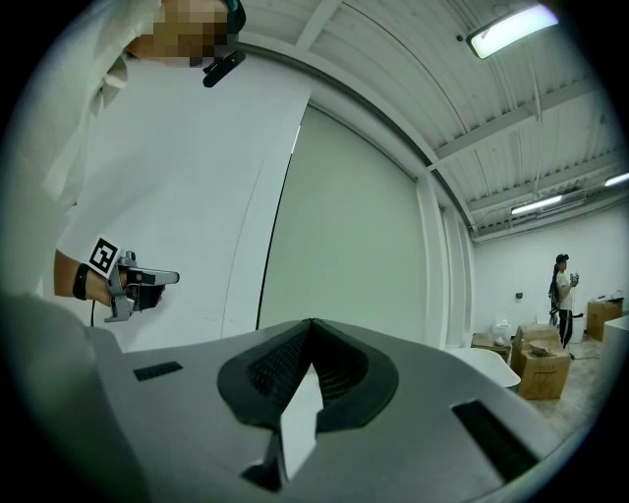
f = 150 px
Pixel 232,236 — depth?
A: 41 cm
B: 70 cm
A: 41 cm
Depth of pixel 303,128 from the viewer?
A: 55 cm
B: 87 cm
B: 87 cm
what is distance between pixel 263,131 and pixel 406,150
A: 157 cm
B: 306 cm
A: 157 cm
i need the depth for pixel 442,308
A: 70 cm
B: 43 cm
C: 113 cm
C: 113 cm
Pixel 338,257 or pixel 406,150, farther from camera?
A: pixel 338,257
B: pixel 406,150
B: pixel 406,150
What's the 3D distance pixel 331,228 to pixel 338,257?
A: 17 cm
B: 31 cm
A: 17 cm
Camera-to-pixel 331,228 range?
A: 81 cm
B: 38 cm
A: 81 cm
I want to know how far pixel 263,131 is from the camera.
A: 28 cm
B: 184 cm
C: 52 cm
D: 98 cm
C: 52 cm
